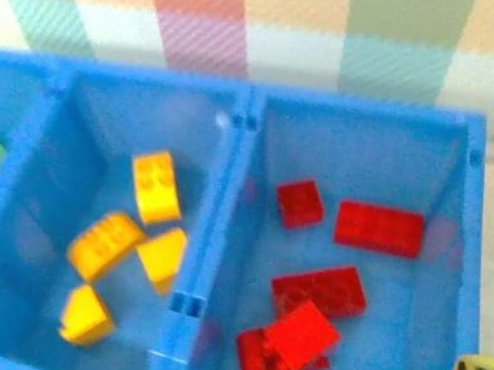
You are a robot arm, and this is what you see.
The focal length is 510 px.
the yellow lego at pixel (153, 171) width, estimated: 3.4 cm
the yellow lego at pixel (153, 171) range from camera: 42.4 cm
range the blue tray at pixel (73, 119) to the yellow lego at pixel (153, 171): 7.7 cm
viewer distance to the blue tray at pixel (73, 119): 40.8 cm
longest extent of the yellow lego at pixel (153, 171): 5.7 cm
